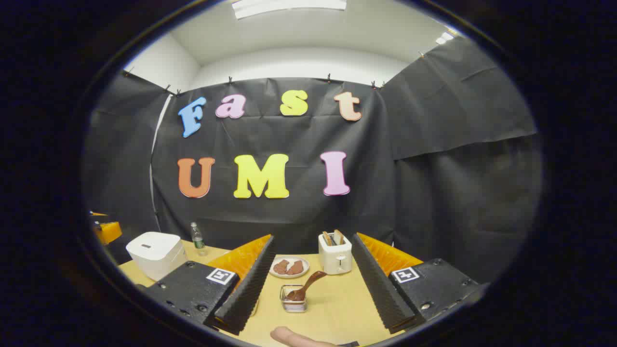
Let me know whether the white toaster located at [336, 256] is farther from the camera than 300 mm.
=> yes
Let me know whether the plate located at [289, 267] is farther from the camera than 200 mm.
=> yes
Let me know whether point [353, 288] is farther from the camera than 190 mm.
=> yes
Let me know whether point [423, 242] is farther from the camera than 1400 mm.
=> no
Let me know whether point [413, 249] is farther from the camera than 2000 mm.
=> no
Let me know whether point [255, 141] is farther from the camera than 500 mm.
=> yes
